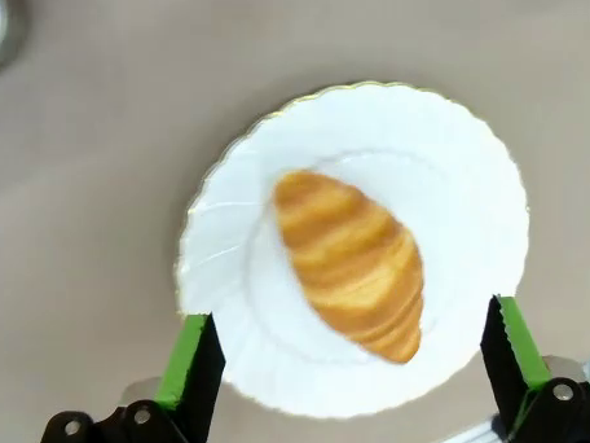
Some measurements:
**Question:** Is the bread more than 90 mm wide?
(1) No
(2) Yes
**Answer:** 1

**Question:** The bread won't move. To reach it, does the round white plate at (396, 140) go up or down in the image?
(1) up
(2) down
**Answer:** 2

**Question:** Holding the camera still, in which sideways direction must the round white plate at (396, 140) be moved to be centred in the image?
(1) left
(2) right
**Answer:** 1

